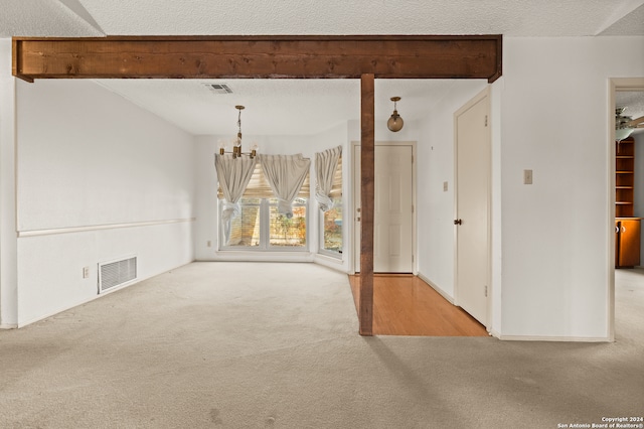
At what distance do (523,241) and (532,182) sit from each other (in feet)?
1.55

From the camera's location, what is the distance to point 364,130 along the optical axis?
9.32 feet

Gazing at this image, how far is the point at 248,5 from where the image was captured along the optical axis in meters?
2.38

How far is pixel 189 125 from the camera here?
5.65 metres

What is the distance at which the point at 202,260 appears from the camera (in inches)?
252

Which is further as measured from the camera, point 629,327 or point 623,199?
point 623,199

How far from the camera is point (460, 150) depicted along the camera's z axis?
3.56 m

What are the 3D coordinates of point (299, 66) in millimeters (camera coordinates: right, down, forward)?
(-189, -1230, 2830)

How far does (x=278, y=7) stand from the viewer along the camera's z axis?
2400 mm

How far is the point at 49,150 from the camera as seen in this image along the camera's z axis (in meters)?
3.26

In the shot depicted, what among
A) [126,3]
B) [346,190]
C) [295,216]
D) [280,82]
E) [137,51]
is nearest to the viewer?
[126,3]

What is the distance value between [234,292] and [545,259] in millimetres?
3234

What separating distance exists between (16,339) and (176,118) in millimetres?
3552

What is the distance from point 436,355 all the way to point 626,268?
5511 mm

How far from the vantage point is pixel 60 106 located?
340 centimetres

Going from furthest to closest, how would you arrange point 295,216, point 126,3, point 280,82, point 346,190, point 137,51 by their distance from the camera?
point 295,216, point 346,190, point 280,82, point 137,51, point 126,3

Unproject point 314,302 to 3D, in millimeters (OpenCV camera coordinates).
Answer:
(-83, 964, 3711)

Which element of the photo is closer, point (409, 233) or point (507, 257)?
point (507, 257)

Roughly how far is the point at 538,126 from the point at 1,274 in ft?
15.3

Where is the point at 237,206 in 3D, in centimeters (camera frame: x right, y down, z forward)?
(-159, -14, 641)

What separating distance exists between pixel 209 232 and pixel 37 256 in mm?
3302

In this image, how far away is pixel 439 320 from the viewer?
319 centimetres

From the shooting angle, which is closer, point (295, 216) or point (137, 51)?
point (137, 51)
